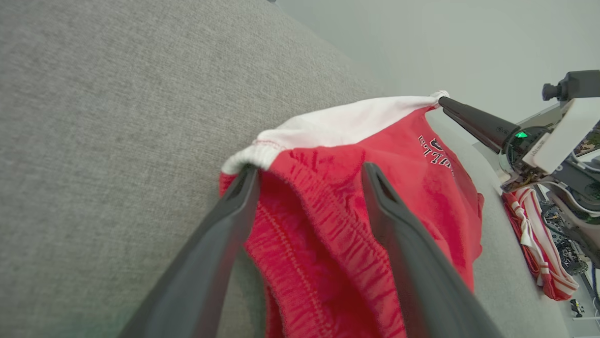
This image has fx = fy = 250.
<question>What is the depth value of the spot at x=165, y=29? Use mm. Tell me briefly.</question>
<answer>It's roughly 138mm from the lens.</answer>
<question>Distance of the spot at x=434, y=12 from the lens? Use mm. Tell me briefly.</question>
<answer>Roughly 532mm from the viewpoint.</answer>
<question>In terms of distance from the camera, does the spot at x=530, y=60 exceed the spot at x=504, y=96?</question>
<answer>No</answer>
